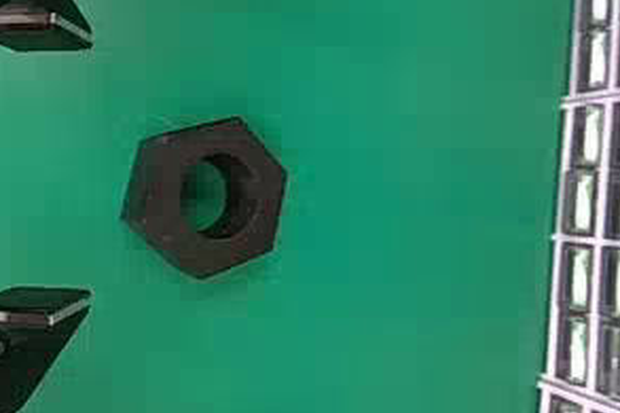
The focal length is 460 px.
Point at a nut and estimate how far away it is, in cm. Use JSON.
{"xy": [159, 198], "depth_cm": 25.0}
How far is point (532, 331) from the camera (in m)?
0.514
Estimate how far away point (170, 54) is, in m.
0.307
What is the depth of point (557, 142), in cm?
54.9
